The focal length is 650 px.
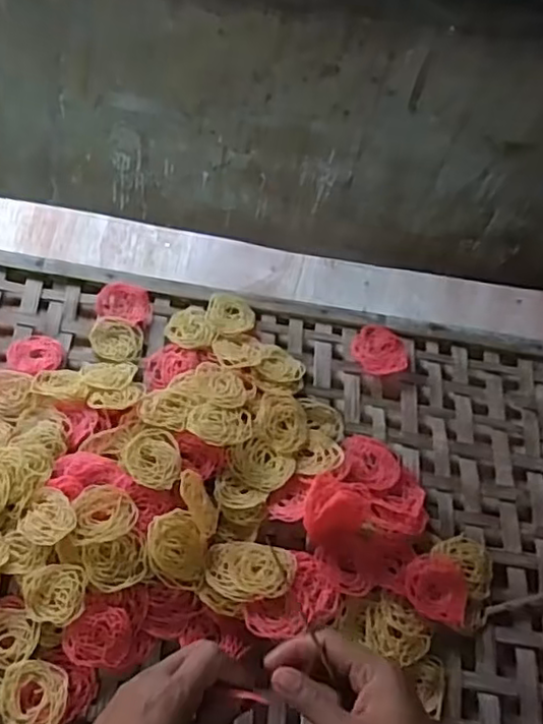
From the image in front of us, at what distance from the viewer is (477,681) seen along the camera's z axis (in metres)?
0.644

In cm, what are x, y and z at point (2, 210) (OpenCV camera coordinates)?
(-37.1, -19.9, 88.9)

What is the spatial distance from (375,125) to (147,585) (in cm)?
99.9

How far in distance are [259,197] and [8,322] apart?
787 mm

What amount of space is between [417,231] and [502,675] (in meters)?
0.971

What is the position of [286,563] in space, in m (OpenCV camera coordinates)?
(0.013, 0.211, 0.652)

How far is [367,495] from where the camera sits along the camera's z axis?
2.307 feet

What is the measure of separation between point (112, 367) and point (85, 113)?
737 mm

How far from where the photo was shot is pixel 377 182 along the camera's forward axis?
140.6 cm

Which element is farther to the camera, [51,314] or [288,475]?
[51,314]

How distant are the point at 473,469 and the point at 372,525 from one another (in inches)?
6.25

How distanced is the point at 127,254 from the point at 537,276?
39.13 inches

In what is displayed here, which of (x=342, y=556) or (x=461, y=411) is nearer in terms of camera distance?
(x=342, y=556)

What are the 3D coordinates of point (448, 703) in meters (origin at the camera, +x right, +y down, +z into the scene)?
(0.173, 0.340, 0.624)

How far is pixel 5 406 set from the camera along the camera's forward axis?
0.709m

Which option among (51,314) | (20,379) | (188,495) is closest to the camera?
(188,495)

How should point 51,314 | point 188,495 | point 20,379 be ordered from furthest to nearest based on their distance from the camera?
point 51,314 → point 20,379 → point 188,495

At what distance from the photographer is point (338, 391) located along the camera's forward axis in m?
0.811

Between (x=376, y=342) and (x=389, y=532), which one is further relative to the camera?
(x=376, y=342)

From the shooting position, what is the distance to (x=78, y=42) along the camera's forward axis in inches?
46.94

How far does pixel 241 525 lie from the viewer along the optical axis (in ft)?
2.239

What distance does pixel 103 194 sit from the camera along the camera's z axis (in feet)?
4.741

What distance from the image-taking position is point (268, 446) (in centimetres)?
72.5
